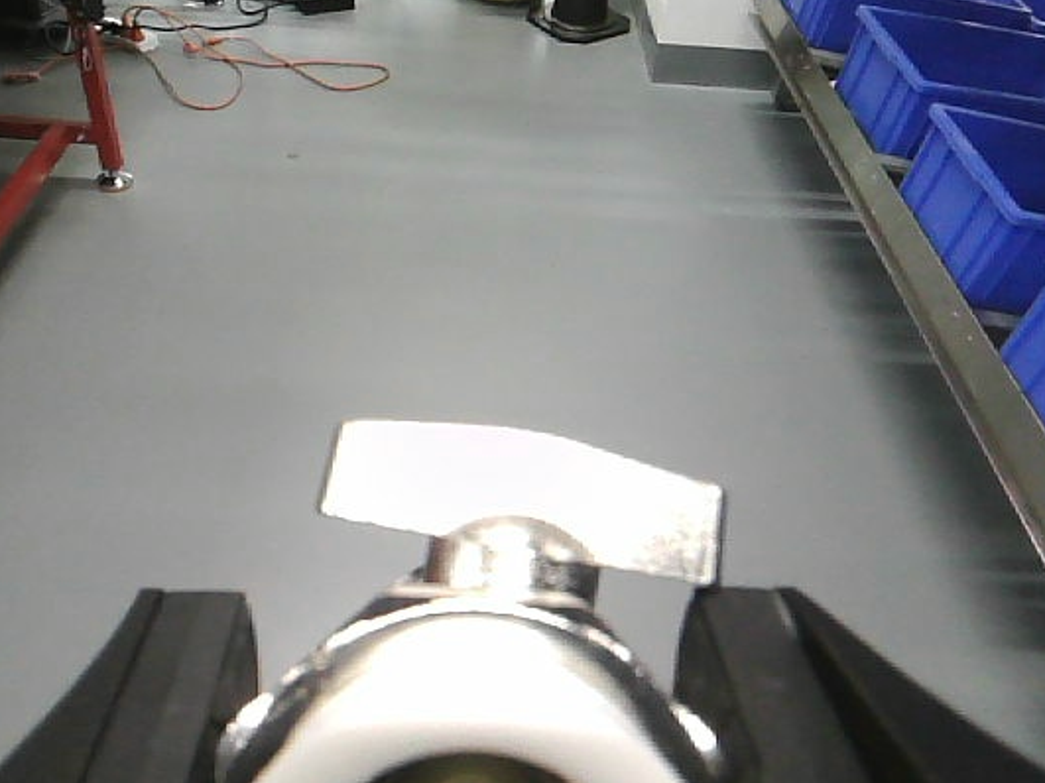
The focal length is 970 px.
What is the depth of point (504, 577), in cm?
11.7
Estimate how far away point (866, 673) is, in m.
0.10
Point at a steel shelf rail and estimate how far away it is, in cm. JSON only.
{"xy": [892, 219], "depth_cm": 170.8}
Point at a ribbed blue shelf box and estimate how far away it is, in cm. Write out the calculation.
Position in the image: (998, 189)
Edges: (981, 308), (1017, 120)
Span in the image = √((1017 − 981)² + (308 − 120)²) = 191 px
Real span ≈ 27.5 cm
Depth = focal length × real span ÷ span in the image = 970 × 27.5 ÷ 191 = 139.7 cm
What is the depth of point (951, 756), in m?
0.08
